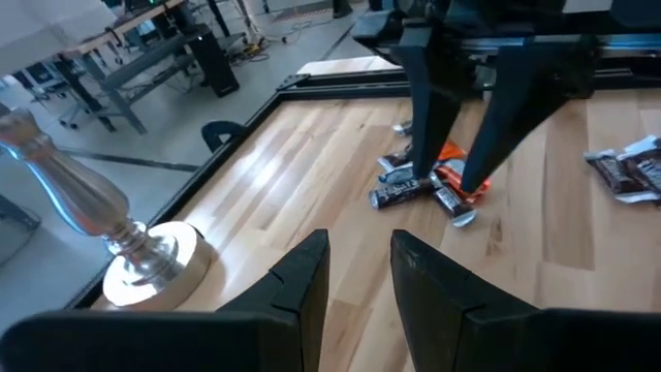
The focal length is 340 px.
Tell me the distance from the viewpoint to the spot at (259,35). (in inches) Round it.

Its depth is about 169 in.

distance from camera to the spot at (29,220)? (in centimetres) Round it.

Approximately 261 cm.

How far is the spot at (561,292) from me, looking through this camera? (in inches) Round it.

Approximately 11 in.

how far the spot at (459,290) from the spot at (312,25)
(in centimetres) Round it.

approx 479 cm

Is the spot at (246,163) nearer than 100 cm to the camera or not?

Yes

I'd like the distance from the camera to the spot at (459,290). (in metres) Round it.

0.07 m.

